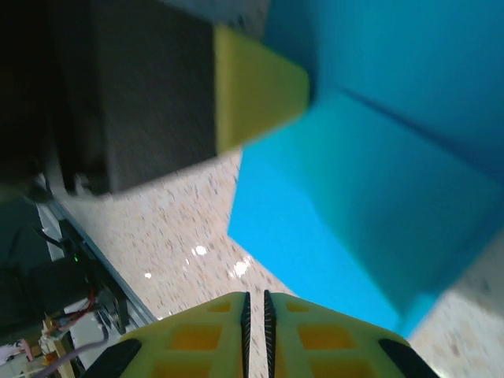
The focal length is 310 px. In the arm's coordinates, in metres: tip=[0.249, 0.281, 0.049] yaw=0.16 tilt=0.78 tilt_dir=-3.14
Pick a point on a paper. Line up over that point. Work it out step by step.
Paper: at (370, 213)
Spot straight below the gripper: (332, 252)
Gap right in the image: about 0.014 m
Gap up in the image: about 0.022 m
Image right, in the arm's axes = (cos(yaw), sin(yaw)) = (cos(0.16), sin(0.16)) = (0.987, 0.159)
Image up, in the arm's axes = (-sin(yaw), cos(yaw)) = (-0.159, 0.987)
Move = gap right * image right + gap up * image up = 0.014 * (0.987, 0.159) + 0.022 * (-0.159, 0.987) = (0.010, 0.024) m
Goal = tip + move = (0.249, 0.281) + (0.010, 0.024) = (0.259, 0.305) m
Distance to move = sqrt(0.010^2 + 0.024^2) = 0.026 m
Already lined up (within 0.02 m)? 0.026 >= 0.02, so no
